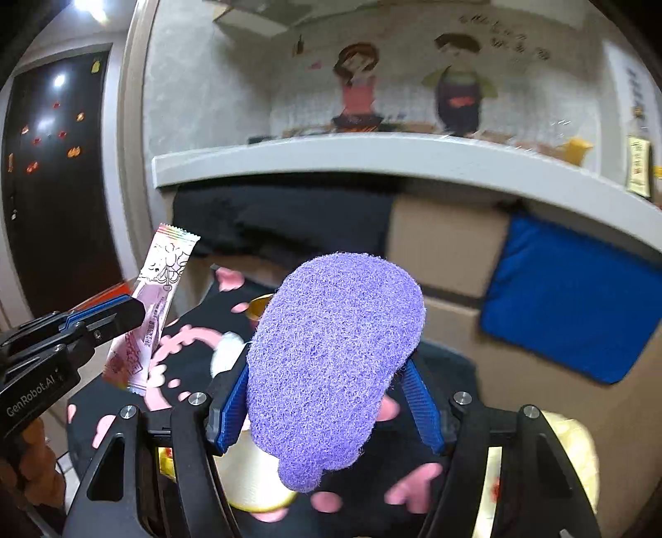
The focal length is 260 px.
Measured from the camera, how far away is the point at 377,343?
9.5 cm

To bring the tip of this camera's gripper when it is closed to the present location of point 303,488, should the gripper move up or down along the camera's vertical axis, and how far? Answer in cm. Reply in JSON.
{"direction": "down", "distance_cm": 5.0}

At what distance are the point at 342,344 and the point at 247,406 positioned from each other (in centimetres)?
4.6

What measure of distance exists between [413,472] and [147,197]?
38.67 inches

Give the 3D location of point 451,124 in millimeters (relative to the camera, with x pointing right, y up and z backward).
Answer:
(413, 527, -669)

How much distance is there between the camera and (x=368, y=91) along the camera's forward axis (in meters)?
0.76

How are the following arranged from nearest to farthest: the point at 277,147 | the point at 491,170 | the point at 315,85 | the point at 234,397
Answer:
the point at 234,397 → the point at 491,170 → the point at 277,147 → the point at 315,85

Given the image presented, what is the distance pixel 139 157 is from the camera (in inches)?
23.23

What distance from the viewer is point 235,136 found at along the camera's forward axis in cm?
90.2

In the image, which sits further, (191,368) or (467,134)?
(467,134)

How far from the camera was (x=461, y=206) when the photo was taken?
29.7 centimetres

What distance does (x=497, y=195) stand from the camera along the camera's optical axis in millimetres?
268

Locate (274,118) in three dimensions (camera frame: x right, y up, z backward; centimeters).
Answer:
(-26.5, 77.2, -102.0)

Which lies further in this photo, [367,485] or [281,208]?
[281,208]

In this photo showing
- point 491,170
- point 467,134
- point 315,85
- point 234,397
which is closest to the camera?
point 234,397

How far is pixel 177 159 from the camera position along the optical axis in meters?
0.71

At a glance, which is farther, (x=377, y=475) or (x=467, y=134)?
(x=467, y=134)

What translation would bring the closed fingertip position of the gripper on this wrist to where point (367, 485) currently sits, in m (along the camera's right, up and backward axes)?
(0.042, -0.196, -0.088)

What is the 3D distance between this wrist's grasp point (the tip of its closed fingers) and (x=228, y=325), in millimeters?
427

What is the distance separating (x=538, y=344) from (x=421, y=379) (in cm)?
35.5

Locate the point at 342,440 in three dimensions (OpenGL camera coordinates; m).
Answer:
(0.005, -0.060, -0.083)

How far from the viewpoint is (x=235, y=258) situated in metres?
0.60

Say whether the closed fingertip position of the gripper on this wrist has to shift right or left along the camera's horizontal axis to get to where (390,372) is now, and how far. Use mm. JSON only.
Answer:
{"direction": "right", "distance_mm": 22}

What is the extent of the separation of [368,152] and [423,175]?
8.0 cm

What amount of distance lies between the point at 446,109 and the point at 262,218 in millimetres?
731

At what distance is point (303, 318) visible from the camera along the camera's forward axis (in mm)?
100

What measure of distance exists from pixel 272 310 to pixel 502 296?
1.077ft
